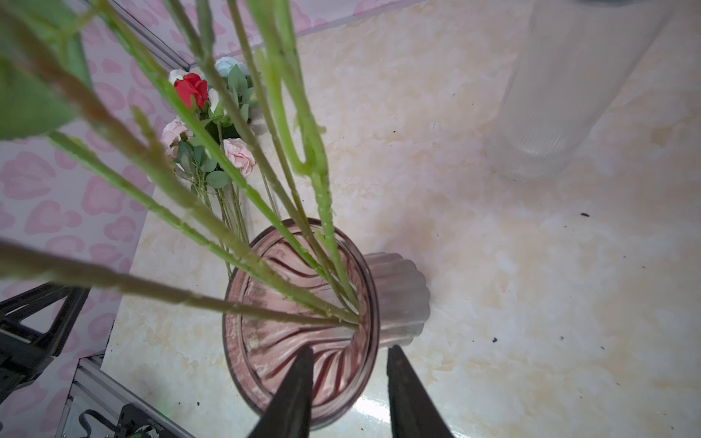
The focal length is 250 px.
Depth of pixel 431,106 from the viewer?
approx. 35.2 centimeters
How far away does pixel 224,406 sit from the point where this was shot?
approx. 38.0 centimeters
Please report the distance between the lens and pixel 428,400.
approx. 6.7 centimeters
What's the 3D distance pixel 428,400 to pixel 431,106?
approx. 36.1 centimeters
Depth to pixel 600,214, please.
approx. 25.0 centimeters
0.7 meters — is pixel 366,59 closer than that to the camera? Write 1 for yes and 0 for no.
1
